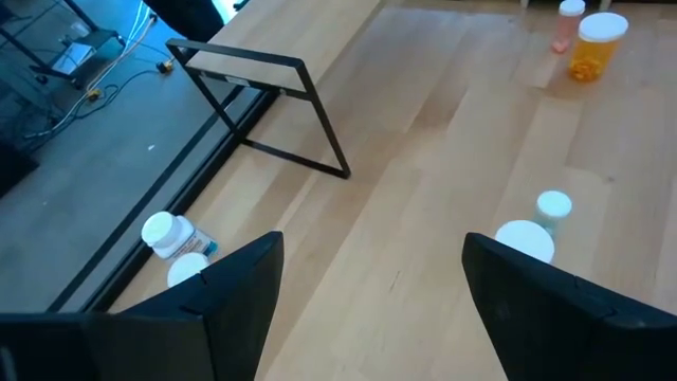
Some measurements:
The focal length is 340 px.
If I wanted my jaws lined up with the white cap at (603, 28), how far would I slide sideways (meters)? 0.286 meters right
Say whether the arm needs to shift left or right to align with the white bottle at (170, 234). left
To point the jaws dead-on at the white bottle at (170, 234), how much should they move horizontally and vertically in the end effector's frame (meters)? 0.201 meters left / 0.117 meters down
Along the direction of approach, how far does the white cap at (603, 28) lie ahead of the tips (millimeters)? about 330 millimeters
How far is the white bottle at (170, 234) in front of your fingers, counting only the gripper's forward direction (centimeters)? about 24.4 centimeters
